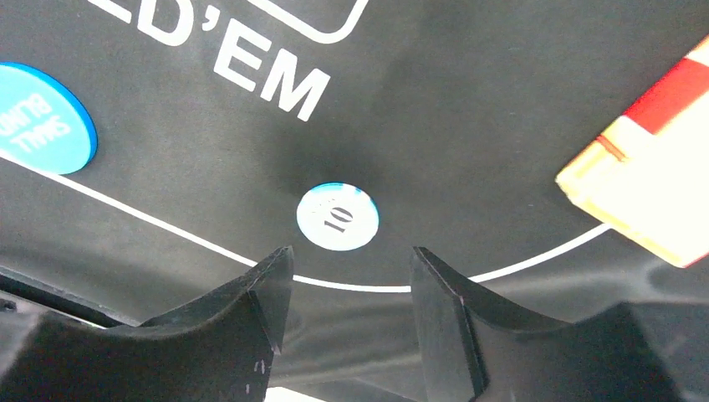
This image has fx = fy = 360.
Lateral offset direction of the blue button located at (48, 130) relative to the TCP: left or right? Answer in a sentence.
From the hand's current position, the blue button located at (48, 130) is to the left.
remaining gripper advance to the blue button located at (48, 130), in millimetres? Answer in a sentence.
The remaining forward travel before the fingers are even with the blue button located at (48, 130) is 48mm.
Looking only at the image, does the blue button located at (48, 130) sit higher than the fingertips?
Yes.
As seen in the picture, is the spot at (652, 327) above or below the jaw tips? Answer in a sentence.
The spot at (652, 327) appears below the jaw tips in the picture.
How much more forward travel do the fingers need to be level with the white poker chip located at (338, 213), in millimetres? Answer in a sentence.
Along the tool axis, the white poker chip located at (338, 213) sits beyond the tool tip by 31mm.
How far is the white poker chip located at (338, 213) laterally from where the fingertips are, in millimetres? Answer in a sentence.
With respect to the gripper tips, the lateral displacement of the white poker chip located at (338, 213) is 6mm left.
